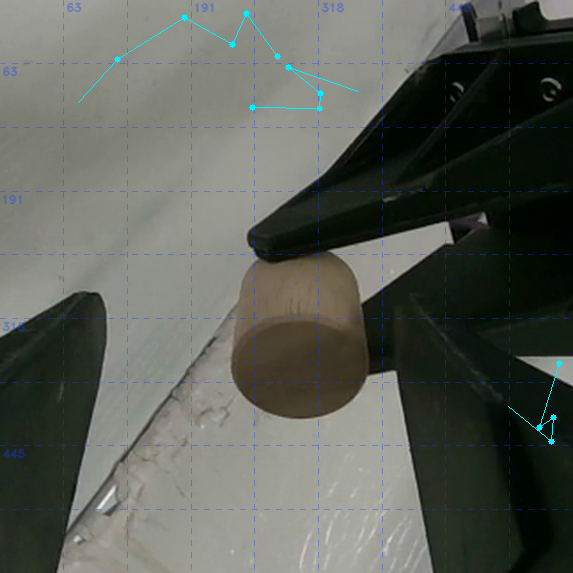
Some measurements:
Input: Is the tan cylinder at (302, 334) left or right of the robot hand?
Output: Right
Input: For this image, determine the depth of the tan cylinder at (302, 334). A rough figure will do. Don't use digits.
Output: Fifteen centimetres
